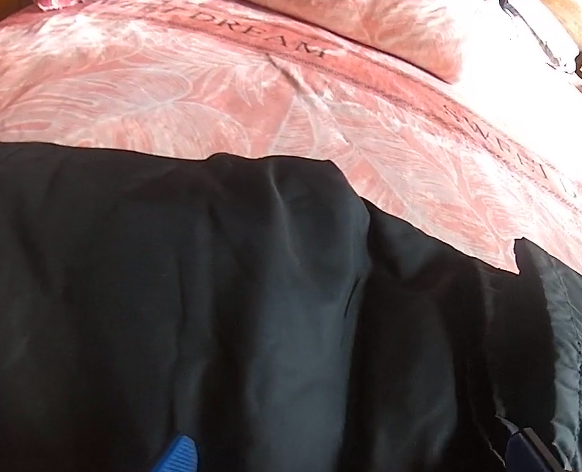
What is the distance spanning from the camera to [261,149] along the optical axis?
1.013 ft

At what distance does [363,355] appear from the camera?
0.173 meters

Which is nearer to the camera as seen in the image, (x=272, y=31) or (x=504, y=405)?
(x=504, y=405)

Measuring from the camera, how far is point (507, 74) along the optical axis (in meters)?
0.848

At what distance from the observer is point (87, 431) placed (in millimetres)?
115

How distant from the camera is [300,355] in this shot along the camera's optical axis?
0.157m

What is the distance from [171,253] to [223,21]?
0.465m

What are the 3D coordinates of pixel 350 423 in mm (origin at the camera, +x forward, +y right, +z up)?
(149, 24, -79)

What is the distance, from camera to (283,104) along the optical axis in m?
0.370

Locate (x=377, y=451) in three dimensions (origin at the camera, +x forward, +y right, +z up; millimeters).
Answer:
(140, 35, -89)

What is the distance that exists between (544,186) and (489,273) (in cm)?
33.0

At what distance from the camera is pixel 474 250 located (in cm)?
29.7

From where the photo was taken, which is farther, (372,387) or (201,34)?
(201,34)

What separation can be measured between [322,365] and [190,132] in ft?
0.731

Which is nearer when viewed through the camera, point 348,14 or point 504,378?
point 504,378

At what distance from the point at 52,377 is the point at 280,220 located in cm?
12.6

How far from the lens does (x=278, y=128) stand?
1.103ft
